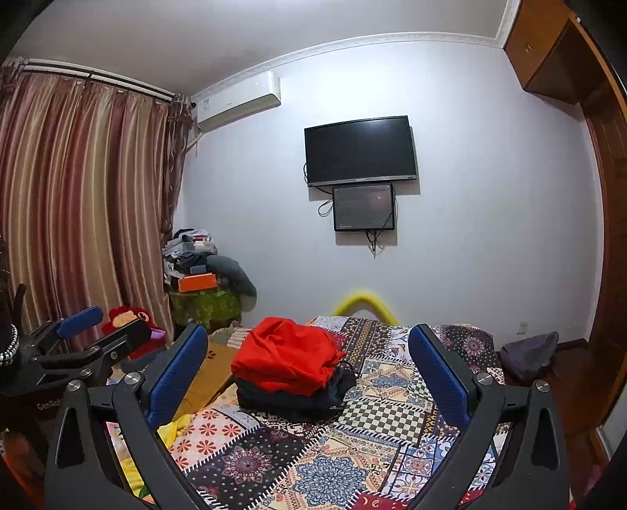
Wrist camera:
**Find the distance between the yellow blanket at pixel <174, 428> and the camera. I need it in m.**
About 0.41 metres

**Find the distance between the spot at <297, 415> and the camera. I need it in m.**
About 0.47 metres

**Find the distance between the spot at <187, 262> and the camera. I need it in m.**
About 1.61 metres

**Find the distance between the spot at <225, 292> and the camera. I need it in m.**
About 1.78 metres

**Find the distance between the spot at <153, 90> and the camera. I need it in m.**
About 1.50 metres

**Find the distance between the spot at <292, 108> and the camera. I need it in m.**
About 1.60 metres

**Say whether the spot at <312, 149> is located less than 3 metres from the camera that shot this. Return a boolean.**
True

